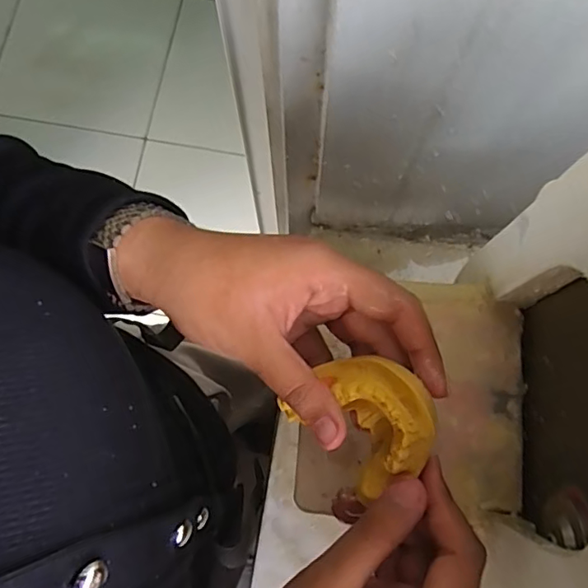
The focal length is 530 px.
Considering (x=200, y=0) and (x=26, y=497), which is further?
(x=200, y=0)

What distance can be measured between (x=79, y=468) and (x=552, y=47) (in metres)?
0.263

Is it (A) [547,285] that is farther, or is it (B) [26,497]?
(A) [547,285]

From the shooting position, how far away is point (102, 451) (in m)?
0.197

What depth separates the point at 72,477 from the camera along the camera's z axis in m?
0.185

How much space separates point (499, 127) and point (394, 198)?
118 millimetres

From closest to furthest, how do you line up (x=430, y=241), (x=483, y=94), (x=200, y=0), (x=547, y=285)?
(x=547, y=285), (x=483, y=94), (x=430, y=241), (x=200, y=0)

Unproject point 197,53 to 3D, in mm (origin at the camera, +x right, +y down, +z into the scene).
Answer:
(-235, -583, 1298)

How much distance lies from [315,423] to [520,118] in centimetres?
20.8

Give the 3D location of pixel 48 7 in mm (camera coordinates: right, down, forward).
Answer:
(-629, -732, 1367)

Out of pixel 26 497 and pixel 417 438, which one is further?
pixel 417 438

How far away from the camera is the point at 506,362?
0.290m

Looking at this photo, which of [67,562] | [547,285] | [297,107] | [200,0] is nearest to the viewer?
[67,562]

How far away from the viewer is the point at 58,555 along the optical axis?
0.171 m

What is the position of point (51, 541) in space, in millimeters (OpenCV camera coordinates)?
(-78, 80, 173)

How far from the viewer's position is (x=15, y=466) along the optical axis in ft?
0.569

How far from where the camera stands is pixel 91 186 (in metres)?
0.266

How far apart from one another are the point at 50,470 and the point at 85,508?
18 millimetres

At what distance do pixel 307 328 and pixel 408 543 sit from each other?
0.346 ft

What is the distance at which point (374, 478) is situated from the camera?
226mm

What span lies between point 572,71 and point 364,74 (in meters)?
0.099

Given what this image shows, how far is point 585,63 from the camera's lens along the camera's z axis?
251 millimetres

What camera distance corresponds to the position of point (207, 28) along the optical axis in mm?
1291
